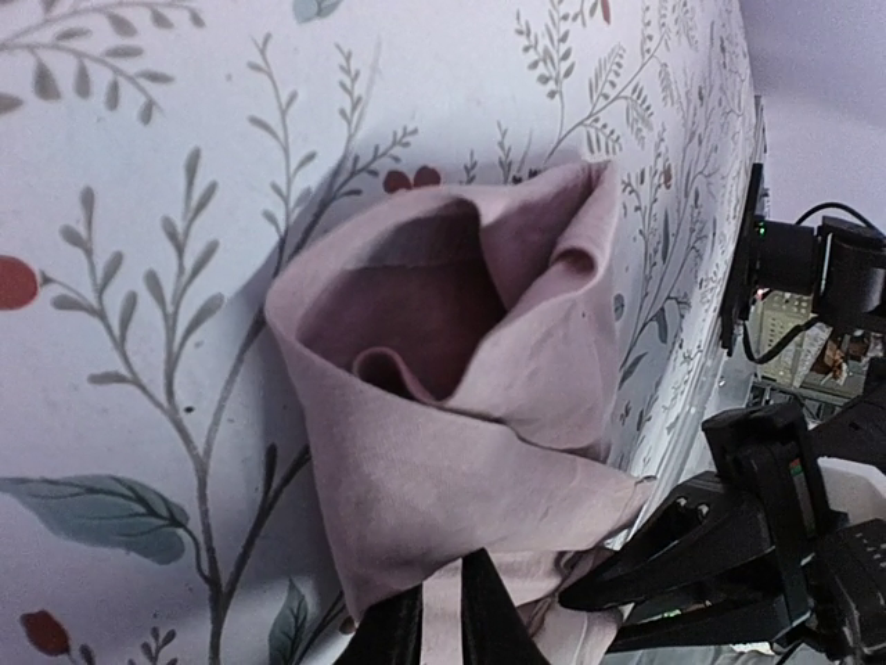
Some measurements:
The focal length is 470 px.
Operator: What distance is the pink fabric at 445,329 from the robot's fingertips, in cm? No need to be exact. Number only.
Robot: 5
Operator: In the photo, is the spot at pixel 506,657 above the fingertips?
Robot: no
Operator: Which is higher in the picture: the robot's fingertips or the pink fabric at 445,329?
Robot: the pink fabric at 445,329
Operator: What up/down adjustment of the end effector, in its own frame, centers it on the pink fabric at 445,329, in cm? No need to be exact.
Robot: up: 5
